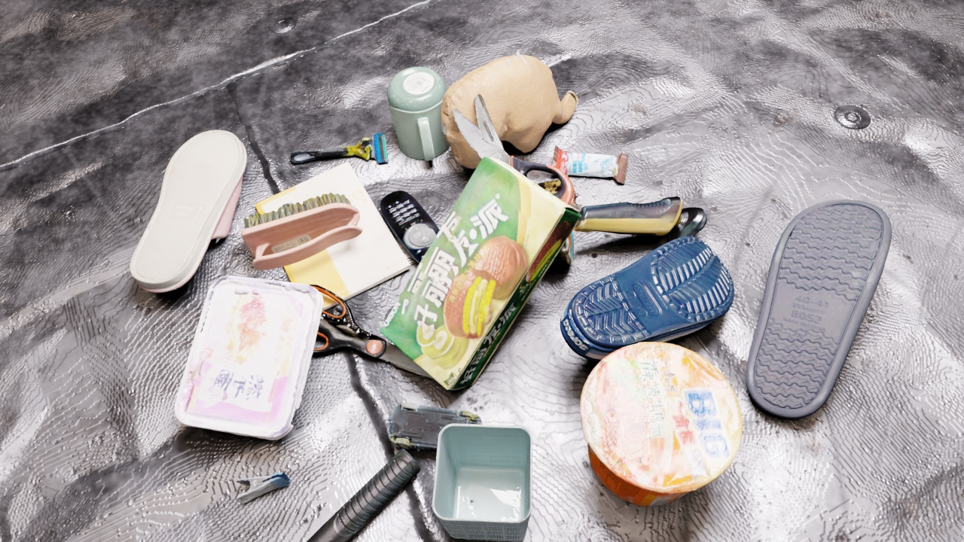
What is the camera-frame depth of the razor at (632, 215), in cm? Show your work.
Opposite edges: (574, 228), (706, 214)
True size across the view ≈ 16.4 cm
Apparent size = √((706 - 574)² + (228 - 214)²) = 133 px
Focal length ≈ 690 px
Distance from the camera = focal length · true size / apparent size = 690 · 16.4 / 133 = 85.1 cm
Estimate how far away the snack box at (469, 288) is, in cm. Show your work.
Opposite edges: (535, 182), (419, 366)
True size across the view ≈ 24.2 cm
Apparent size = √((535 - 419)² + (366 - 182)²) = 218 px
Distance from the camera = focal length · true size / apparent size = 690 · 24.2 / 218 = 76.6 cm
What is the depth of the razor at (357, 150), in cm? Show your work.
Opposite edges: (291, 153), (387, 153)
True size across the view ≈ 13.8 cm
Apparent size = 387 - 291 = 96 px
Distance from the camera = focal length · true size / apparent size = 690 · 13.8 / 96 = 99.2 cm
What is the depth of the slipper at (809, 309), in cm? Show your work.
Opposite edges: (849, 201), (778, 416)
True size across the view ≈ 25.9 cm
Apparent size = √((849 - 778)² + (416 - 201)²) = 226 px
Distance from the camera = focal length · true size / apparent size = 690 · 25.9 / 226 = 79.1 cm
